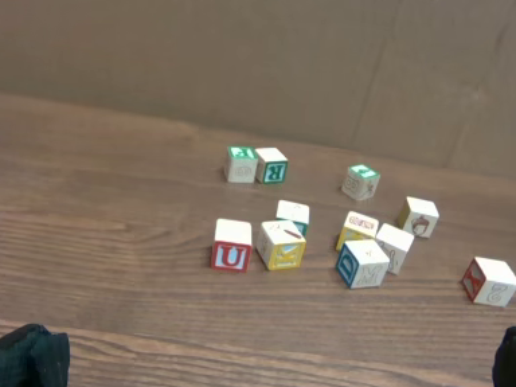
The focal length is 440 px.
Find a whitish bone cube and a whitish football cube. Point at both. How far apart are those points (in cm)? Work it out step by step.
Whitish bone cube: at (419, 215), depth ≈ 44.6 cm
Whitish football cube: at (488, 281), depth ≈ 37.0 cm
Offset in the image plane ≈ 6.2 cm
Depth offset = 44.6 − 37.0 = 7.6 cm
Distance = √(offset in the image plane² + depth offset²) = √(6.2² + 7.6²) = 9.8 cm
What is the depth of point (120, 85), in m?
0.603
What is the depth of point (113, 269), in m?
0.339
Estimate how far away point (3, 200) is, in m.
0.386
